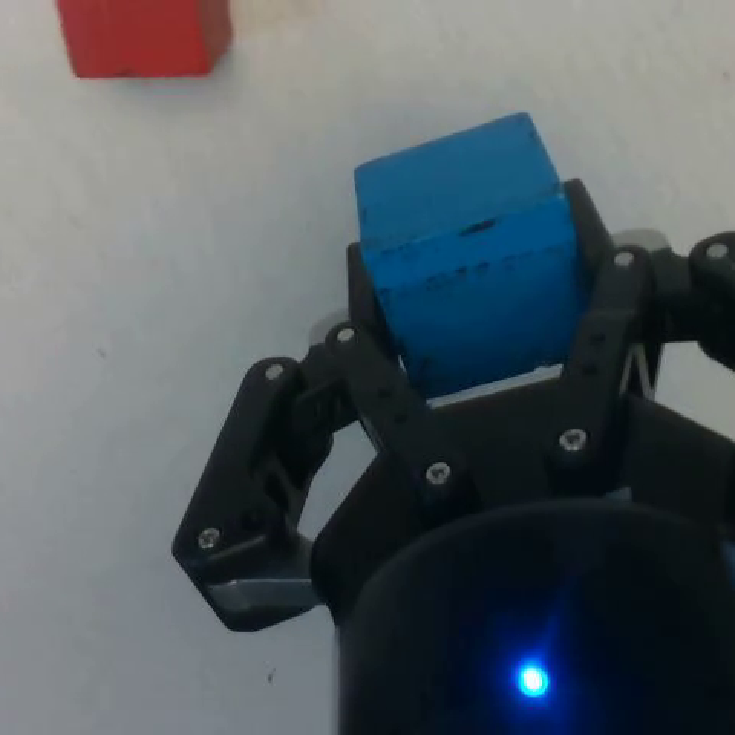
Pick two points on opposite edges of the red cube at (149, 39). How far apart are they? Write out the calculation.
True size ≈ 6.2 cm
Edge pixels: (65, 39), (231, 39)
Size in the image = 231 - 65 = 166 px
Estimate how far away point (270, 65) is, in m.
0.367
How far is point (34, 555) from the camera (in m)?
0.536
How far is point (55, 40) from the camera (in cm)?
36.8
